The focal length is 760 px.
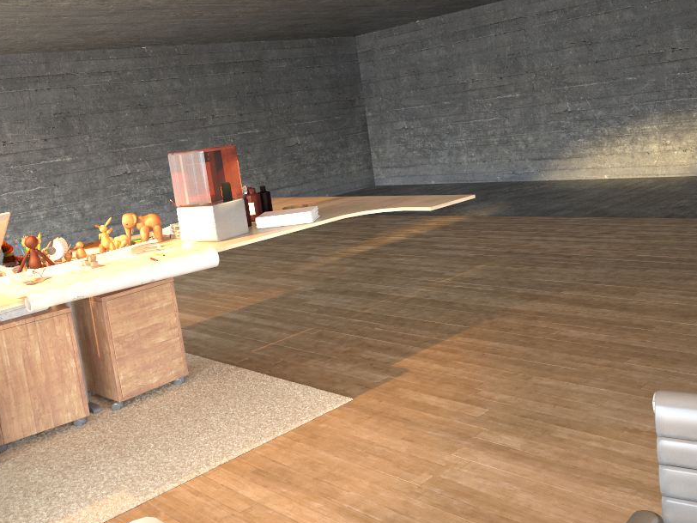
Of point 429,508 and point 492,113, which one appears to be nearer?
point 429,508

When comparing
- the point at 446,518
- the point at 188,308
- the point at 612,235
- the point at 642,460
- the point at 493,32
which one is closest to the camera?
the point at 446,518

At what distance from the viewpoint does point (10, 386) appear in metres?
3.36

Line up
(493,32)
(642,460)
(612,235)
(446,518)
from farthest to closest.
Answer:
(493,32) → (612,235) → (642,460) → (446,518)

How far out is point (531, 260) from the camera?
18.6 ft

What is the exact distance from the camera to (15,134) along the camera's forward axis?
9.00 meters

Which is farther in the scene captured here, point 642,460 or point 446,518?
point 642,460

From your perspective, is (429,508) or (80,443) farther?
(80,443)

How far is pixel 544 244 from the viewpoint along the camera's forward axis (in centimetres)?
617

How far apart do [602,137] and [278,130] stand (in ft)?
15.7

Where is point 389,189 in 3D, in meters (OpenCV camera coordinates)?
(0.67, -1.18, 12.36)

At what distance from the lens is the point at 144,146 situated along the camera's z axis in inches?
401

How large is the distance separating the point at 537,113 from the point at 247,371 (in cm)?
774

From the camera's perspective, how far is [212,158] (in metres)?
4.11

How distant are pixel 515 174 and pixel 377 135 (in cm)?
281

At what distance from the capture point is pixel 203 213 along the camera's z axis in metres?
3.73

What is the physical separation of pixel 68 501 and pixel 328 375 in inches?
54.5

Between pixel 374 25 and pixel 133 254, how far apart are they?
8.64 metres

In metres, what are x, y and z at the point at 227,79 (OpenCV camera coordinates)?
(-1.79, -2.70, 11.03)

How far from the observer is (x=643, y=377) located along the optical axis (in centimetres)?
329

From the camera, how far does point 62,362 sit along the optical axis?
3.48 metres

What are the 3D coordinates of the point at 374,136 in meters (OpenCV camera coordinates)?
(0.45, -2.16, 12.96)

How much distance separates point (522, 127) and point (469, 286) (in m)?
6.24
